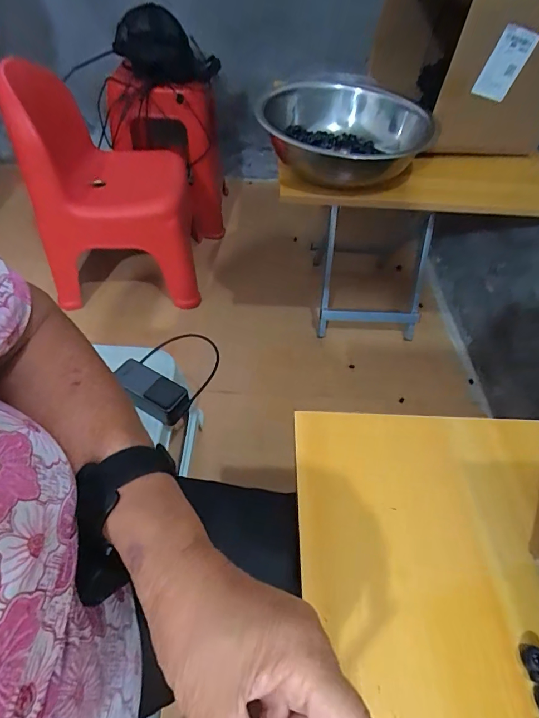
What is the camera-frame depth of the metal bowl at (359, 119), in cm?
80.0
